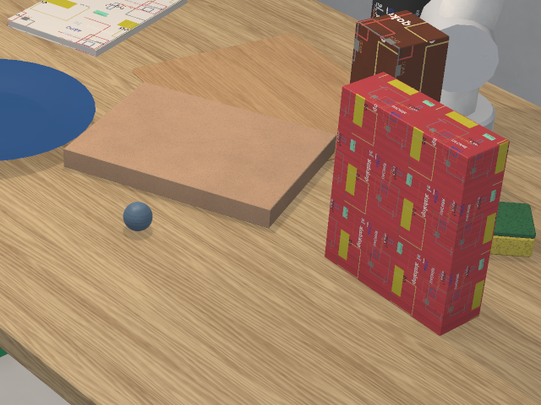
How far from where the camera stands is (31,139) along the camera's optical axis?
1720 millimetres

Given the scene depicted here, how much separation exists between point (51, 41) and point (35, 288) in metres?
0.558

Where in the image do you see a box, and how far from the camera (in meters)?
[414, 200], 1.421 meters

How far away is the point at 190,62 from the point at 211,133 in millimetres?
234

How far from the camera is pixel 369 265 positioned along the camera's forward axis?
4.937 feet

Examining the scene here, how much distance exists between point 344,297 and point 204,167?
0.825ft

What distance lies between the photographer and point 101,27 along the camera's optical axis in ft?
6.466

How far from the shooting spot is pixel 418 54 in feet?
5.190

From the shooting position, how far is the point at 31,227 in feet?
5.154

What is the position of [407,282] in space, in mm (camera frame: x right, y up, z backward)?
(136, -79, -1467)

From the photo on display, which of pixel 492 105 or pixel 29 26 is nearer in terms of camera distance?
pixel 492 105

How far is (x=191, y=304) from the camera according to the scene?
1.473m

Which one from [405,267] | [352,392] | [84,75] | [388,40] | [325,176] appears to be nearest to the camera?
[352,392]

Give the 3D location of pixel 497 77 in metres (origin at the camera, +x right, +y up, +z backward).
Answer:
(0.348, 0.193, -2.263)

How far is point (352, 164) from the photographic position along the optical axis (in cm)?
147.7

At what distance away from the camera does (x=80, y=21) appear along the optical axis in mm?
1982

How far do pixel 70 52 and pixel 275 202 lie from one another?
465 millimetres

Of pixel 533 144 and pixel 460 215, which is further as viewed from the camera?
pixel 533 144
